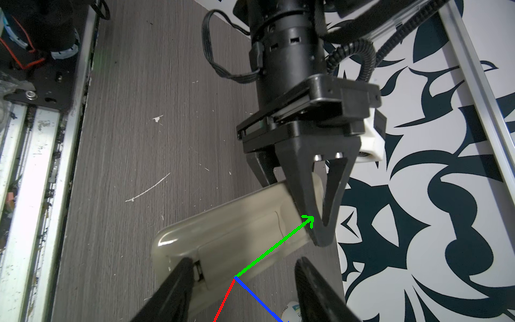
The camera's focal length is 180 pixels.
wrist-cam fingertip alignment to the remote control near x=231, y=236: Left: 0.3 inches and up: 0.1 inches
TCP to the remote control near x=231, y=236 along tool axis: 0.6 inches
